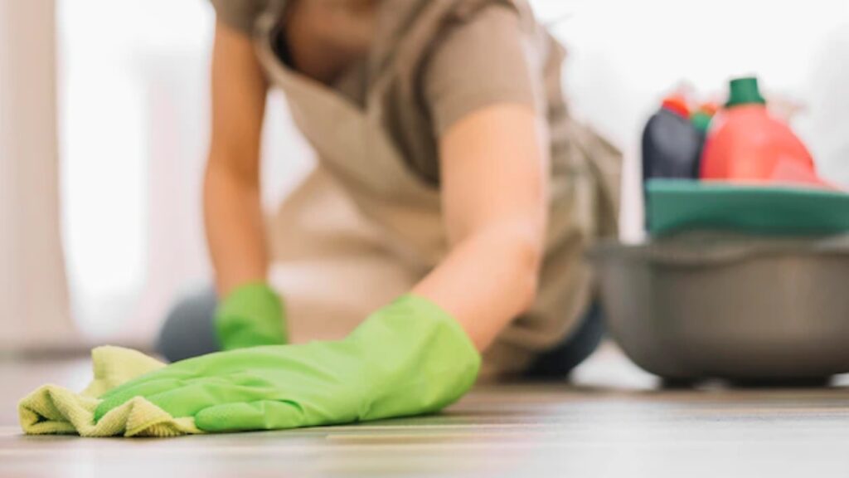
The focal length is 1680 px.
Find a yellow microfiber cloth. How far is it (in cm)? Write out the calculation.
Location: (84, 404)
Edges: (18, 407), (192, 419)
Span in pixels = √((192 - 18)² + (419 - 407)²) = 174 px
Physical span ≈ 12.0 cm
Distance from the camera = focal length · physical span / span in pixels = 1680 · 12.0 / 174 = 115.9 cm
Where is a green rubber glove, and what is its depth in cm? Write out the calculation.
Location: (318, 377)
Edges: (94, 414), (474, 353)
Span in pixels = √((474 - 94)² + (414 - 353)²) = 385 px
Physical span ≈ 27.1 cm
Distance from the camera = focal length · physical span / span in pixels = 1680 · 27.1 / 385 = 118.3 cm
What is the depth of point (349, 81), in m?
1.558
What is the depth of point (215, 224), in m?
1.653
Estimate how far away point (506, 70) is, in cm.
140.1
